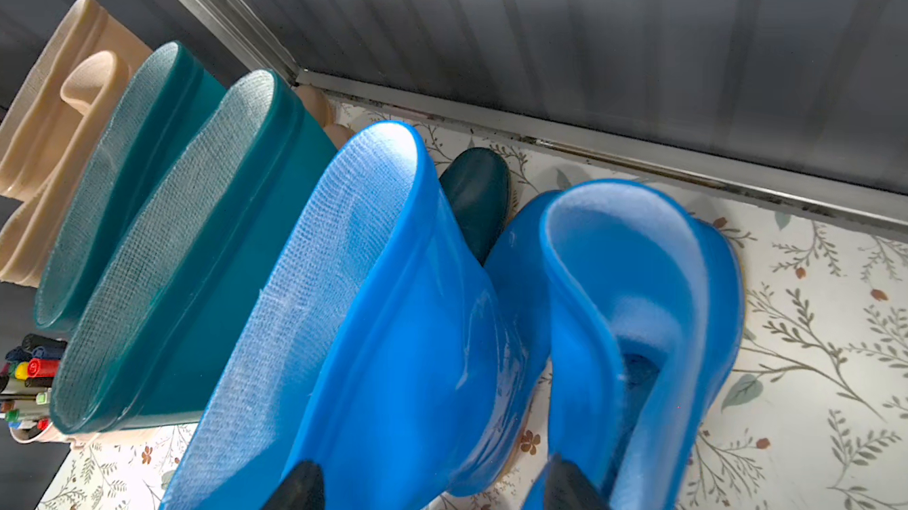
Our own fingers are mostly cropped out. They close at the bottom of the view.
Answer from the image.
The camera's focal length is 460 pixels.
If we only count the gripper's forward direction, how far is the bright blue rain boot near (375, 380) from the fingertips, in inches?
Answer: About 2.4 in, forward only.
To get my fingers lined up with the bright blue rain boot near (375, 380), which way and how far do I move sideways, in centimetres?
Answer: Roughly 2.4 cm to the left for the bright blue rain boot near (375, 380).
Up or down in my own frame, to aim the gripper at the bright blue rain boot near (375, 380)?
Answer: For pointing at the bright blue rain boot near (375, 380), the required vertical shift in the gripper frame is down.
